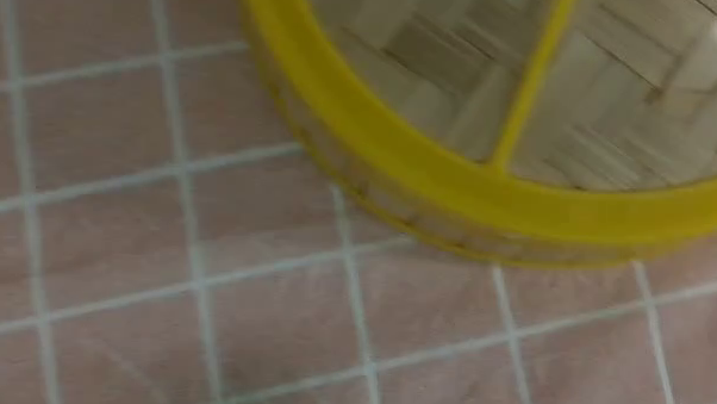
- 3D distance between the point at (14,361) and the point at (161,261): 5.6 cm
- measured depth of the point at (390,196): 32.4 cm
- the point at (161,261) range from camera: 37.1 cm
